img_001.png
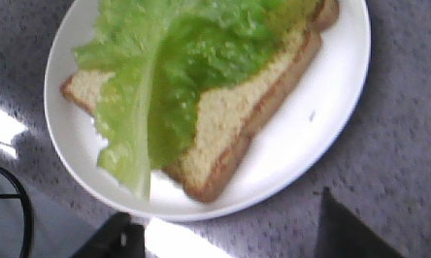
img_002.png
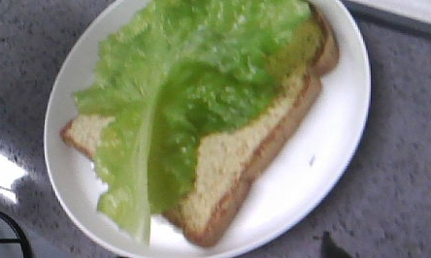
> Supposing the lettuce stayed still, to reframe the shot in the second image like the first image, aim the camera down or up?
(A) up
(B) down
B
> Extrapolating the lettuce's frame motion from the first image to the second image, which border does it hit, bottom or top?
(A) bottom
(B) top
A
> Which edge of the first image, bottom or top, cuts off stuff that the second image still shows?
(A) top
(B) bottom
A
